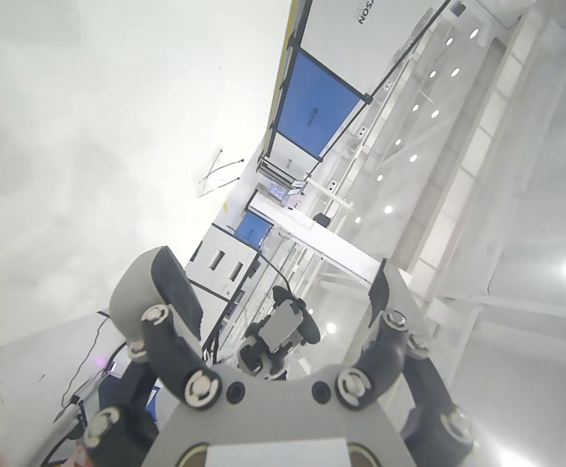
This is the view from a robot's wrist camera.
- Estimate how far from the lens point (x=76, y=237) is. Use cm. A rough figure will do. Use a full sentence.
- The camera is separated from point (x=76, y=237) by 19 cm.
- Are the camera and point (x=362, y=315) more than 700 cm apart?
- no
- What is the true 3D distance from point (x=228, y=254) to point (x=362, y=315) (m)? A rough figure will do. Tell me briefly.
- Straight-line distance, point (x=228, y=254) to point (x=362, y=315): 3.67 m.
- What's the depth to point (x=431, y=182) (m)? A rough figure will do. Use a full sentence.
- In camera coordinates, point (x=431, y=182) has a depth of 4.18 m.
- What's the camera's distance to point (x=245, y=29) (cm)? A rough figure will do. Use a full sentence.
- From the viewpoint of this photo, point (x=245, y=29) is 28 cm away.
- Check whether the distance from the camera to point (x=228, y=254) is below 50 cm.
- no
